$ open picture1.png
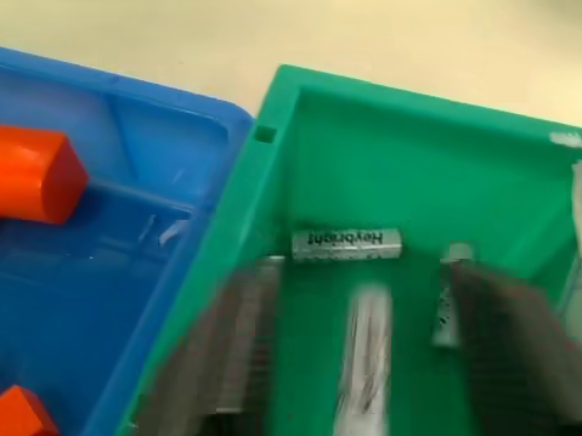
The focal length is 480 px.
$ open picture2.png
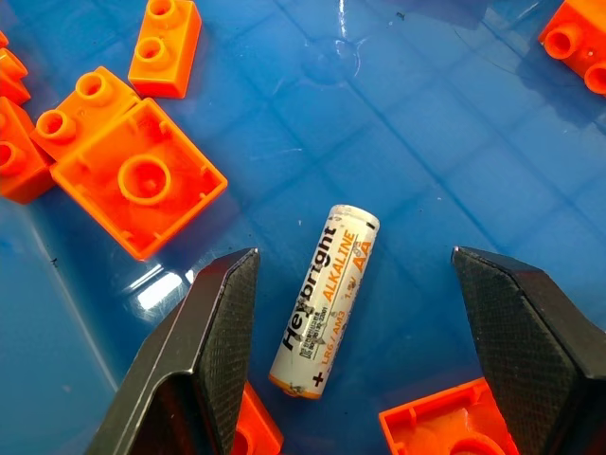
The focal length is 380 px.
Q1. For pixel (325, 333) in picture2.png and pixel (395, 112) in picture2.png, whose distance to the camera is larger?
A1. Pixel (395, 112) in picture2.png, it's more distant.

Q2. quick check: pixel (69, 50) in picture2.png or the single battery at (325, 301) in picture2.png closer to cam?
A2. It looks like the single battery at (325, 301) in picture2.png is nearer.

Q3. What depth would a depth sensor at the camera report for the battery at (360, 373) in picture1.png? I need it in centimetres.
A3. Around 16.6cm.

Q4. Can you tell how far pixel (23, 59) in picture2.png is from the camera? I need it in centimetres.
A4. It's 13.8cm away.

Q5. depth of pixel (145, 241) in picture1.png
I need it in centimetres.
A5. It's roughly 21.3cm from the lens.

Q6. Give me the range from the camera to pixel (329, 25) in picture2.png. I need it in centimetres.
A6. Its depth is about 14.2cm.

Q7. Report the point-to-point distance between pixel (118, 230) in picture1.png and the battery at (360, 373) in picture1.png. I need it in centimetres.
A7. Approximately 12.4cm.

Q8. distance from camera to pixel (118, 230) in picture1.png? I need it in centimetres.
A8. Around 21.6cm.

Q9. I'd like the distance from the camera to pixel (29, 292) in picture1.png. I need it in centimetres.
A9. Somewhere near 19.7cm.

